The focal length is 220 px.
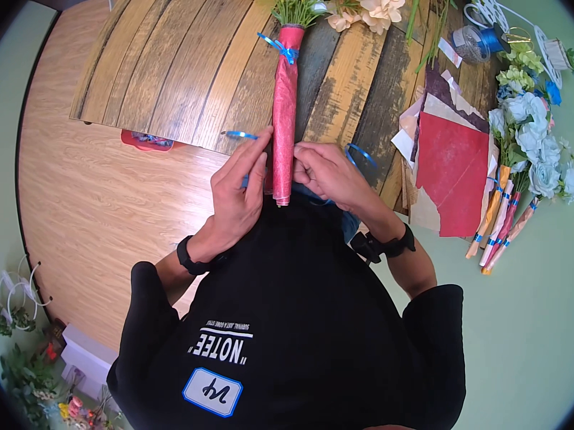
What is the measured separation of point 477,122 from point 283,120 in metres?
0.457

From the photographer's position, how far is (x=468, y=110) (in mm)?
327

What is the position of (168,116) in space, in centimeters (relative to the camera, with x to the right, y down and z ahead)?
(-19.0, -15.5, 29.2)

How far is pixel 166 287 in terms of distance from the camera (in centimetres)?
31.6

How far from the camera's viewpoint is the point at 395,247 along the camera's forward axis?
319mm

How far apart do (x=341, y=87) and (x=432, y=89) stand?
0.188 metres

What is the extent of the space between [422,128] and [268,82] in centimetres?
28.3

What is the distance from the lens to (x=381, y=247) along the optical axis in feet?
1.110

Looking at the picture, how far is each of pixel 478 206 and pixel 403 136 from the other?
308 millimetres

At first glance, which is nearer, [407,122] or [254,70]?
[254,70]

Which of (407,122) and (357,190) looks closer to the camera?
(357,190)

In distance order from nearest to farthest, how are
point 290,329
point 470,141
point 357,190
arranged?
point 357,190
point 290,329
point 470,141

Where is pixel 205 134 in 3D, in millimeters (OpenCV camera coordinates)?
(-126, -123, 309)

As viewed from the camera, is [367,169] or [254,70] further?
[367,169]

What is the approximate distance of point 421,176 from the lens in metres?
0.362

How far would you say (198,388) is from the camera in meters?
0.130

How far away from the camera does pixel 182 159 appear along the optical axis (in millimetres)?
1006

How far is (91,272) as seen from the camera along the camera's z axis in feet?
3.567

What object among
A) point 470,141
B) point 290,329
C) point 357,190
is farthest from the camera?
point 470,141

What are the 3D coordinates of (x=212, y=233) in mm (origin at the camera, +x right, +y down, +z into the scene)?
(-104, 25, 296)

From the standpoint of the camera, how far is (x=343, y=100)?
1.035 feet

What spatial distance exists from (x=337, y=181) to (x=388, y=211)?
0.304 feet

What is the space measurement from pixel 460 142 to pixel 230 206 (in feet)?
1.547
